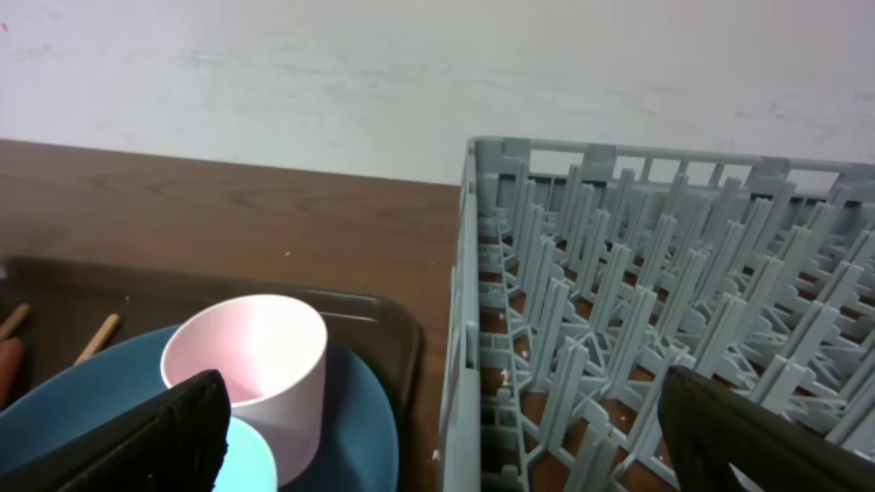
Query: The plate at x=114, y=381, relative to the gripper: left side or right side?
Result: left
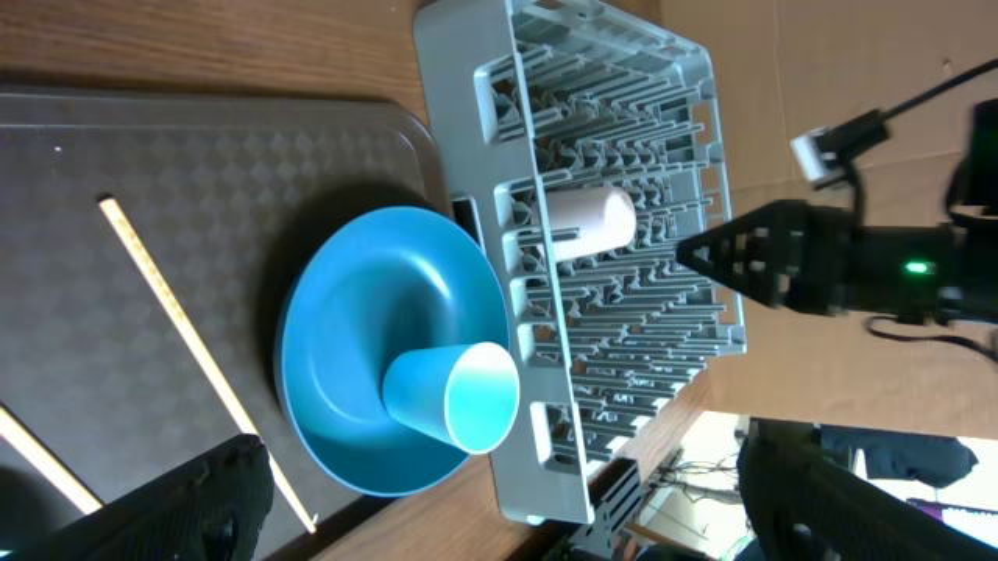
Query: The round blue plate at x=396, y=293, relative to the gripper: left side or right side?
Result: left
